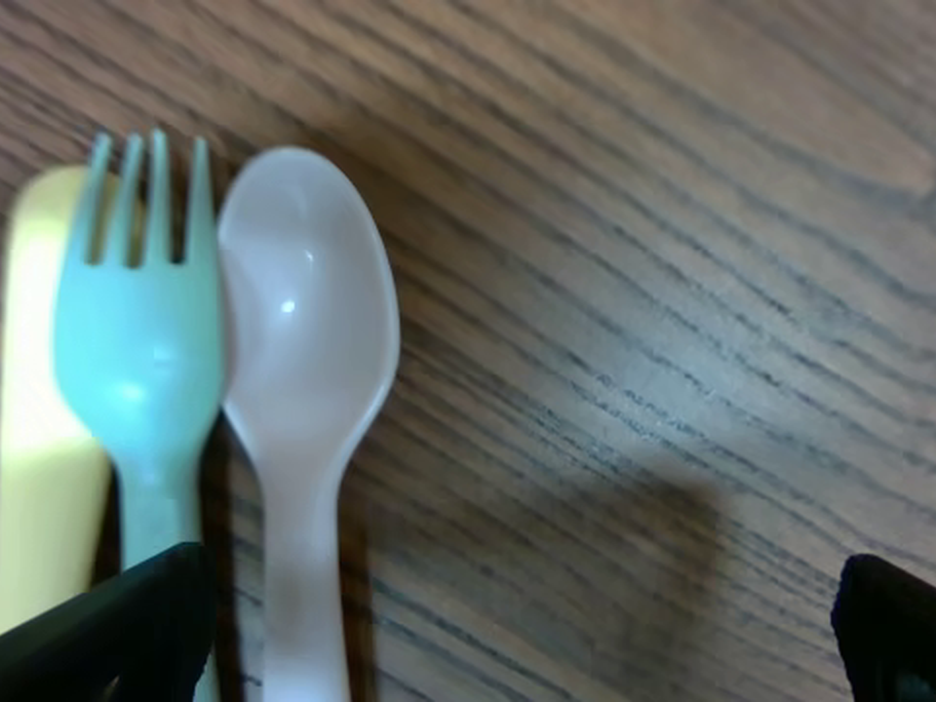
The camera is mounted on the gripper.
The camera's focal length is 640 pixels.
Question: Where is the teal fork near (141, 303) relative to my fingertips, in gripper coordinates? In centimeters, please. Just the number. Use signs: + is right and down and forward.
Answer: (-6.1, -3.5, 2.3)

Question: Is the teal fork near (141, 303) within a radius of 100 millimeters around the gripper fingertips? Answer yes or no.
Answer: yes

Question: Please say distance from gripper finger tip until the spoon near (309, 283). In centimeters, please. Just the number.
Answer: 6.0

